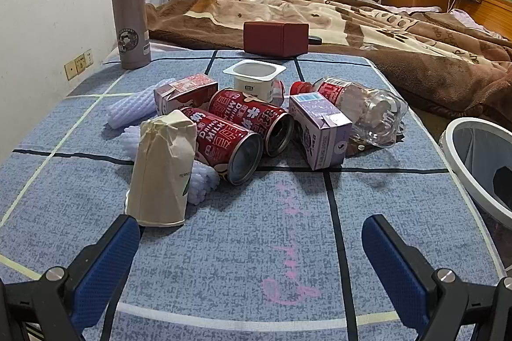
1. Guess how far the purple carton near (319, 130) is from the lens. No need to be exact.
234 millimetres
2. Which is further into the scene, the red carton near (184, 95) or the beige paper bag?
the red carton
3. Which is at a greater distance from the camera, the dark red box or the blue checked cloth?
the dark red box
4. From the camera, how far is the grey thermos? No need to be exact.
435 millimetres
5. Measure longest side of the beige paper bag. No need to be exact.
91 millimetres
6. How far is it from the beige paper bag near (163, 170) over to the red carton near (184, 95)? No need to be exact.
122 millimetres
